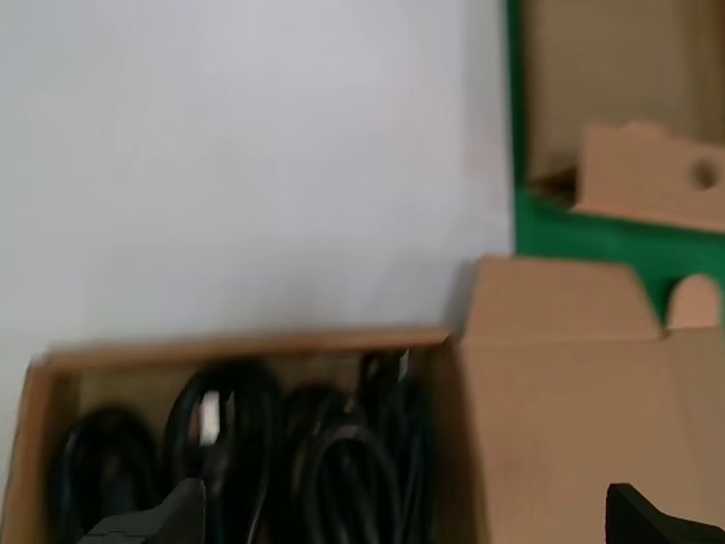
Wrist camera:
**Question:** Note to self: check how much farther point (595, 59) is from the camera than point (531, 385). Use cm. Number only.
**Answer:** 9.4

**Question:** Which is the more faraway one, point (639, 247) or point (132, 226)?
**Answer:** point (639, 247)

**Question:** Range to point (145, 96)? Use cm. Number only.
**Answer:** 31.3

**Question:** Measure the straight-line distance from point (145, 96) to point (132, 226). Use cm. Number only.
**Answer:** 7.6

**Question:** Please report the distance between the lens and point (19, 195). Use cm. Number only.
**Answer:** 28.7

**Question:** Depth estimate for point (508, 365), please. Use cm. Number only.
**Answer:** 30.3

